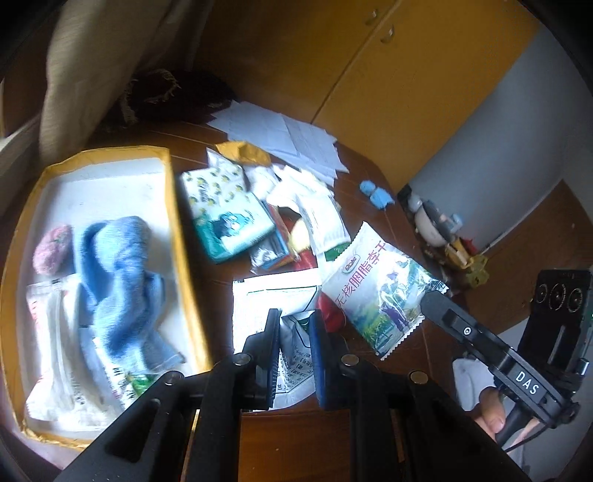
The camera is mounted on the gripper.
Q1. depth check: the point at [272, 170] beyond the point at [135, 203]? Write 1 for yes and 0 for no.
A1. 1

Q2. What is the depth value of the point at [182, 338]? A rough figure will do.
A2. 171 mm

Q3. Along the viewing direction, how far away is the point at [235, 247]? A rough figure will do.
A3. 223 mm

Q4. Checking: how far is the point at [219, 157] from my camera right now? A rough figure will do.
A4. 290 mm

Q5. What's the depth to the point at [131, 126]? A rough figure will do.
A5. 282 mm

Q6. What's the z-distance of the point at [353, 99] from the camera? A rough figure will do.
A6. 522 mm

